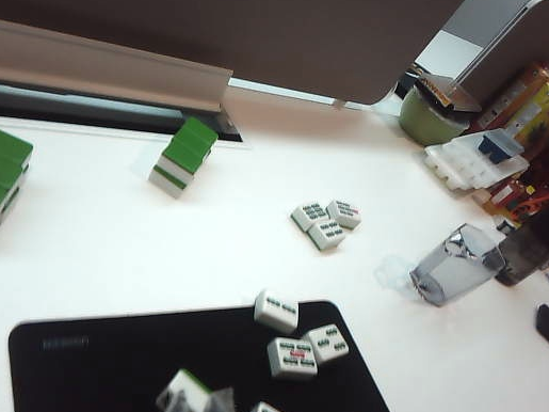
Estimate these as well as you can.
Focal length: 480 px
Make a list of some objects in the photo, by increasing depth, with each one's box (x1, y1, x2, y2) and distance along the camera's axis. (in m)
green mahjong tile stack: [149, 117, 217, 197]; 0.556 m
clear plastic cup: [410, 224, 504, 306]; 0.635 m
green bowl: [399, 86, 469, 146]; 1.038 m

